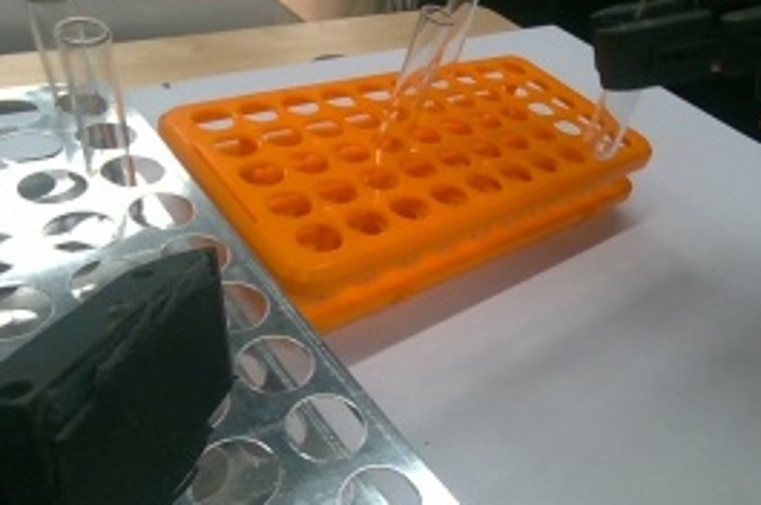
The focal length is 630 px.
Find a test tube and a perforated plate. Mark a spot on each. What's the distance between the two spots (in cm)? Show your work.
Test tube: pixel (81, 32), depth: about 19.0 cm
Perforated plate: pixel (4, 219), depth: about 17.4 cm
Offset in the image plane: about 6.0 cm
Depth offset = 19.0 - 17.4 = 1.6 cm
Straight-line distance = sqrt(offset in the image plane^2 + depth offset^2) = sqrt(6.0^2 + 1.6^2) = 6.2 cm
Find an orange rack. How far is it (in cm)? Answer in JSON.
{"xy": [377, 193], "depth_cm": 26.9}
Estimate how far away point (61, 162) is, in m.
0.199
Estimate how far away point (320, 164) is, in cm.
28.1
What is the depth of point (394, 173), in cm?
28.4
